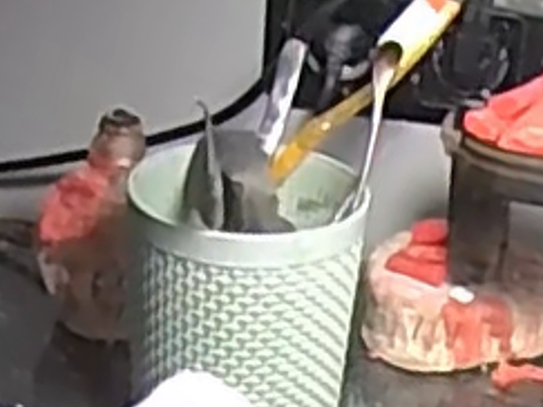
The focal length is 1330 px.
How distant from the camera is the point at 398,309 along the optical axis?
2.057 feet

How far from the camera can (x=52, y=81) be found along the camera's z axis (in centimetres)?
87.9

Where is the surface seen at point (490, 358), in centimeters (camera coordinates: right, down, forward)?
(10.6, 7.5, 63.7)

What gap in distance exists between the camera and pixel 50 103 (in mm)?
882

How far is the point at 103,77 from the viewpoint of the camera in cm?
90.4

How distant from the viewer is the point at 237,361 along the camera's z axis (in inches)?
20.94

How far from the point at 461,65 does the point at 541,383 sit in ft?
0.567

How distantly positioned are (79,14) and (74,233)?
28.6 centimetres

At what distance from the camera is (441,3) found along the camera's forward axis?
572mm

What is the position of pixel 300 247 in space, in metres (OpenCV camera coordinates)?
(0.012, 0.017, 0.516)

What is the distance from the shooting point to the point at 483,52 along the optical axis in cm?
69.6

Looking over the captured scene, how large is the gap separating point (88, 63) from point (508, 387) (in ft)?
1.292

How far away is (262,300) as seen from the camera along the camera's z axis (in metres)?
0.523

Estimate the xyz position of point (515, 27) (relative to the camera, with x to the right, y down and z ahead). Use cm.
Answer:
(13.0, -9.4, 70.1)

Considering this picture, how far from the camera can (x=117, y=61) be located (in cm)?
90.6

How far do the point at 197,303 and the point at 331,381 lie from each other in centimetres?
8.2
